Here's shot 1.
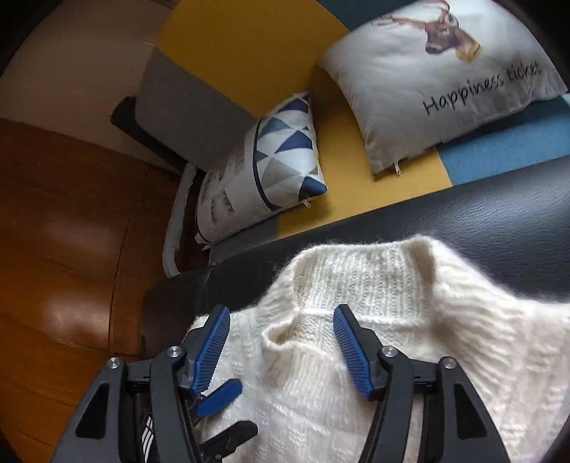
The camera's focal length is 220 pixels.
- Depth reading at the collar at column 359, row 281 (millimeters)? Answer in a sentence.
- Its depth is about 118 mm.
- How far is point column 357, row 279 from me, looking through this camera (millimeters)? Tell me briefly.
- Somewhere near 119 mm.
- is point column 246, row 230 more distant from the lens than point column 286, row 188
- yes
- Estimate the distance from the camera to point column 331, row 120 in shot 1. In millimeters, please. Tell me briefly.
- Looks like 456 mm.
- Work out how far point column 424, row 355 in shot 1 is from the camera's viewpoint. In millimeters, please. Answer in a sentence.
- The depth is 79 mm.
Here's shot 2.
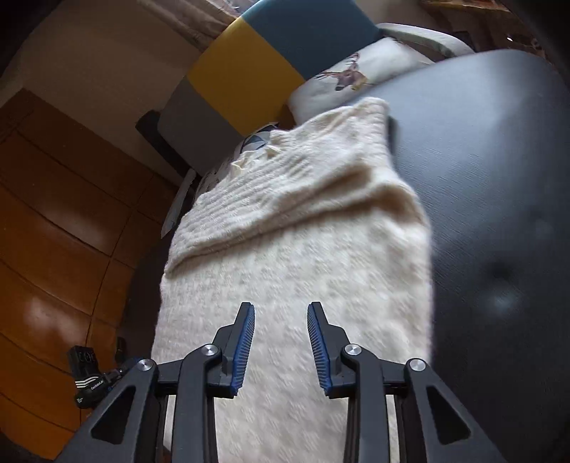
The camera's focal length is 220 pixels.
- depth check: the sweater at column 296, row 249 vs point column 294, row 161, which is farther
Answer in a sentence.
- Point column 294, row 161 is the more distant one.
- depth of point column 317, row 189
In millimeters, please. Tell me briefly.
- Looks like 202 mm.
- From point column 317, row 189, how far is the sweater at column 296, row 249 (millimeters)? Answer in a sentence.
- It's about 61 mm.
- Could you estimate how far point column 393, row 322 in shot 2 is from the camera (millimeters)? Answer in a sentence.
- Point column 393, row 322 in shot 2 sits about 112 mm away.
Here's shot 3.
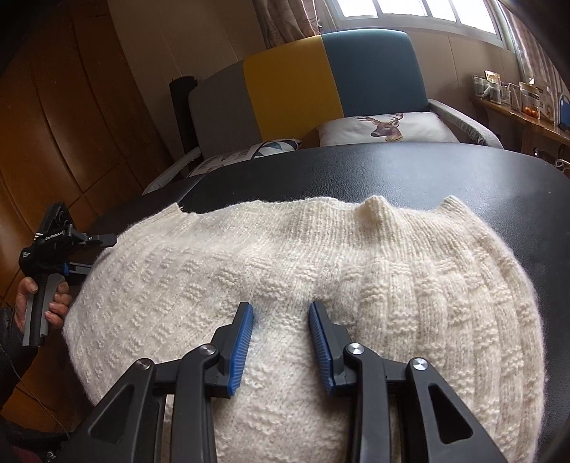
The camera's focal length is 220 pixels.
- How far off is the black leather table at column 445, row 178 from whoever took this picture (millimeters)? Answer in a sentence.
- It's roughly 214 mm from the lens.
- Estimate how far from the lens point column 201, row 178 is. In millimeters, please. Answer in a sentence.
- It's roughly 495 mm from the lens.
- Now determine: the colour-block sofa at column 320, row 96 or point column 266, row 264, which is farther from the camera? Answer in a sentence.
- It's the colour-block sofa at column 320, row 96.
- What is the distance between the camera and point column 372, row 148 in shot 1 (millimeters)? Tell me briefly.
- Close to 320 mm.
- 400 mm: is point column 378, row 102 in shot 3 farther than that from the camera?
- yes
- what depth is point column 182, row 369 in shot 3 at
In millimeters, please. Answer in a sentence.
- It's 62 mm away.
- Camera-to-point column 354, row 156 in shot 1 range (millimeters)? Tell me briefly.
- About 388 mm from the camera.
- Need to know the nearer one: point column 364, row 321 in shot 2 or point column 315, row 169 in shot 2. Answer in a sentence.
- The nearer one is point column 364, row 321 in shot 2.
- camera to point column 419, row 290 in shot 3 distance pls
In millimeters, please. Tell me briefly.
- 99 mm from the camera.
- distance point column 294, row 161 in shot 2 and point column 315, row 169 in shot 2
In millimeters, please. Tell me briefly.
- 51 mm or so.
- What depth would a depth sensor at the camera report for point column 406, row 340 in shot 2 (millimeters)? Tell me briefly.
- 101 mm or so.
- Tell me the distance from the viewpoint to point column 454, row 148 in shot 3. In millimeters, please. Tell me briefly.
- About 262 mm.
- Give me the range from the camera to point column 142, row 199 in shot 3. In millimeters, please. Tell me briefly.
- About 604 mm from the camera.
